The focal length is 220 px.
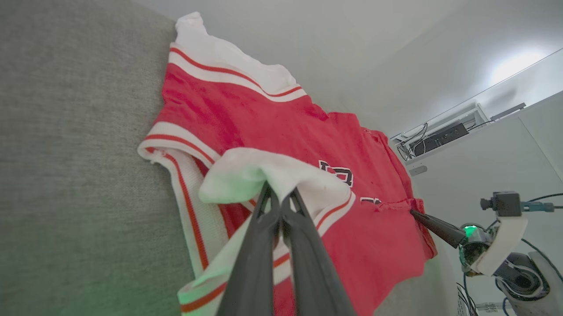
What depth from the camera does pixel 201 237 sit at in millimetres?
126

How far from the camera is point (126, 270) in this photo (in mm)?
101

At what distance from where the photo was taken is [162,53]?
0.621 ft

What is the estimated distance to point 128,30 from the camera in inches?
7.09

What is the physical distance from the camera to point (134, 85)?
154 millimetres

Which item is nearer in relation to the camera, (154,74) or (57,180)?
(57,180)

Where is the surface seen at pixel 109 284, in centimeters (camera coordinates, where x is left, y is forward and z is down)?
(7.7, 9.5, 6.1)

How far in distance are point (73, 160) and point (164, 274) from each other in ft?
0.249

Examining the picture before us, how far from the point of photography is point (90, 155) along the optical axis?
115 mm

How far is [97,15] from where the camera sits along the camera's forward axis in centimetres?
16.8

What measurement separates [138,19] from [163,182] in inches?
6.44

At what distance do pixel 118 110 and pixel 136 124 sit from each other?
0.047 feet

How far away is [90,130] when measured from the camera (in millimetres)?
121

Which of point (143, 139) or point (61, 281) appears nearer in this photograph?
point (61, 281)

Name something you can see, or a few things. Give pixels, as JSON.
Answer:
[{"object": "white sleeve", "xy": [263, 173]}]

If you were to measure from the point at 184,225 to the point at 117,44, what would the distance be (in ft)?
0.489

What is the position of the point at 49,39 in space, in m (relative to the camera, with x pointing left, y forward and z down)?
(0.150, 0.133, -0.072)

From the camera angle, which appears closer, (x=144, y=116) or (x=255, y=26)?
(x=144, y=116)
